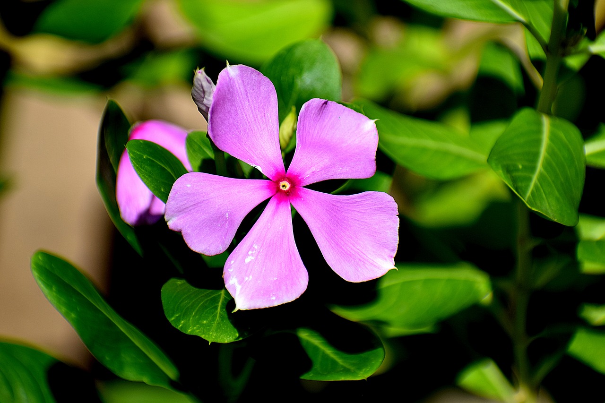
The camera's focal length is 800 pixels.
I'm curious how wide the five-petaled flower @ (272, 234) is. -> 4 cm.
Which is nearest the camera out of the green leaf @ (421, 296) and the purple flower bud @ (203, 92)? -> The purple flower bud.
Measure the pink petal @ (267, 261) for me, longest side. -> 2 cm.
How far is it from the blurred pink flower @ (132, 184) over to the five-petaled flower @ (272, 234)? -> 3 cm.
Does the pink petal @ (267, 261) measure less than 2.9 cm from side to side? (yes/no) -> Yes.
